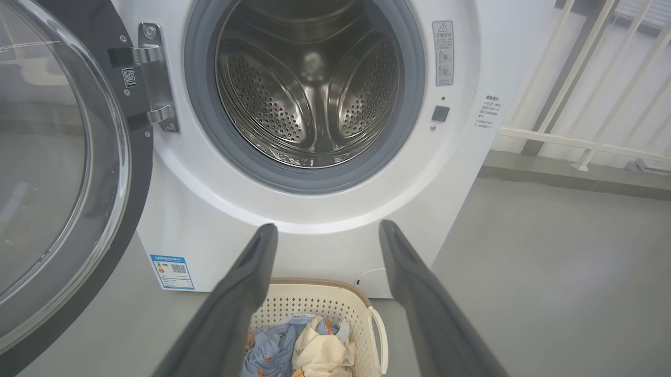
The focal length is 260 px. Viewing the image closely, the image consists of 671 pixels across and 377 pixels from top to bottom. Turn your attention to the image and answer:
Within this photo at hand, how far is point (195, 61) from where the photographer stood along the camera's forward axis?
1.065ft

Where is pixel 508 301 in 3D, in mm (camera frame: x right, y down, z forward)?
(453, 311, 662)

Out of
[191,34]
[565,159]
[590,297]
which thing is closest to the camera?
[191,34]

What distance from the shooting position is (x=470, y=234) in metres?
0.882

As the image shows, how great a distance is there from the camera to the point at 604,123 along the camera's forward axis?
122.9 centimetres

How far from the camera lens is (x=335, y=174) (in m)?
0.438

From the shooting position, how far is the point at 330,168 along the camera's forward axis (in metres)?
0.446

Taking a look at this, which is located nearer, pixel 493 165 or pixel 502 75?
pixel 502 75

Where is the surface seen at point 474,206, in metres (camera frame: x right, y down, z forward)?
(0.566, 0.097, 1.047)

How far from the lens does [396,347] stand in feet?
1.736

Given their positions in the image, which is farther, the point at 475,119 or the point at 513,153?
the point at 513,153

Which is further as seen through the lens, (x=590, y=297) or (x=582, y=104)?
(x=582, y=104)

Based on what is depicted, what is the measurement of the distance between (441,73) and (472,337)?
367mm

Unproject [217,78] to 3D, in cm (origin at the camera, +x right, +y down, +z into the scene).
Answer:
(-16.1, -14.3, 35.5)

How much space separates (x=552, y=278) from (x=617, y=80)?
3.475ft

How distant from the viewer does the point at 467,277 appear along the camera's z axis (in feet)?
2.349

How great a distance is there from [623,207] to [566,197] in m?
0.303

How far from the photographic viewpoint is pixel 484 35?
31.8 centimetres

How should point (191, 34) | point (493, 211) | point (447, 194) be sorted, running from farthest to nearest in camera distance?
point (493, 211) → point (447, 194) → point (191, 34)

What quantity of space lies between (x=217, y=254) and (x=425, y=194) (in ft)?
1.300

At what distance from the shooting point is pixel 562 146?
4.513 ft

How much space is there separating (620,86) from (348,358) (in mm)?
1645

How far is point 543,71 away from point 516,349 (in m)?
1.210
